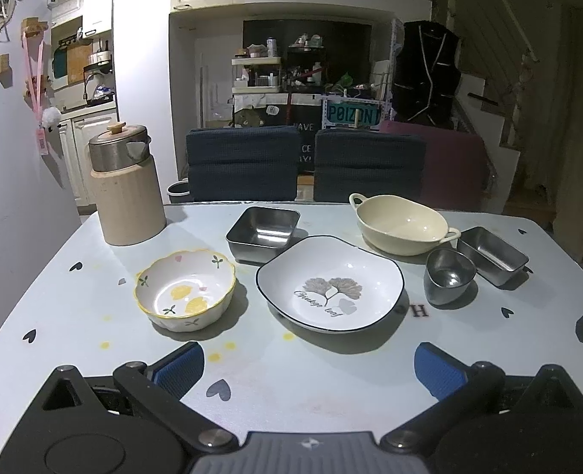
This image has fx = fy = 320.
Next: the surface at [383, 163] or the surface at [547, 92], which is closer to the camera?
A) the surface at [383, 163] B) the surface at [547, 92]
A) the surface at [383, 163]

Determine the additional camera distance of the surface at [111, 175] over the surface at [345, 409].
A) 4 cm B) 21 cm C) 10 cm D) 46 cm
B) 21 cm

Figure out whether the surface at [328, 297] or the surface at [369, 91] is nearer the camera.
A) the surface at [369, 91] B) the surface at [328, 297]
B) the surface at [328, 297]

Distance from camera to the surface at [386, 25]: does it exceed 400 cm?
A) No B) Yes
A) No

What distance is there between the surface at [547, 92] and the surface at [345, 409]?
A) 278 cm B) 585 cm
A) 278 cm

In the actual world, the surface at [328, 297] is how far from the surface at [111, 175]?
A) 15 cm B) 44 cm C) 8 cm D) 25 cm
B) 44 cm

